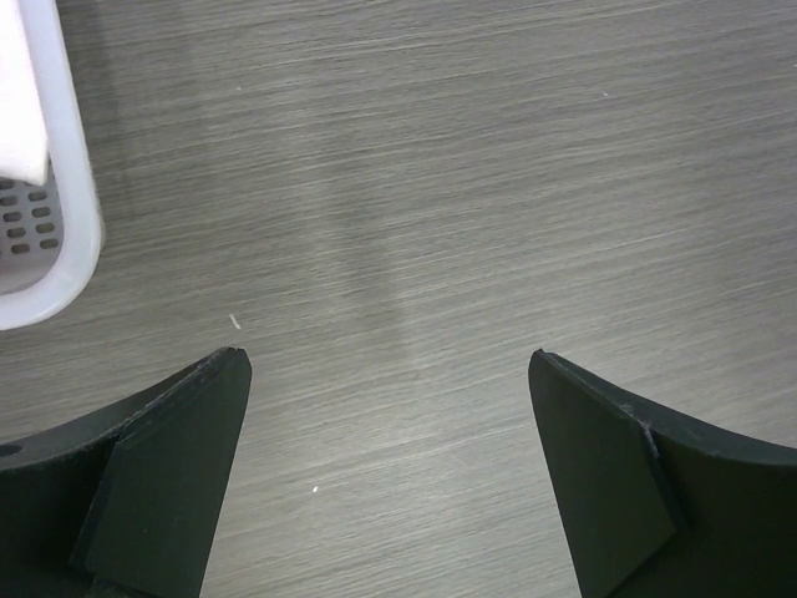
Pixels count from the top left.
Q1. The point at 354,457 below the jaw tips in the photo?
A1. yes

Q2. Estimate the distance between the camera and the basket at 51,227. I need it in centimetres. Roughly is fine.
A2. 29 centimetres

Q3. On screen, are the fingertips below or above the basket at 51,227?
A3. below

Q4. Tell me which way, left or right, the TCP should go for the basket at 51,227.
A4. left

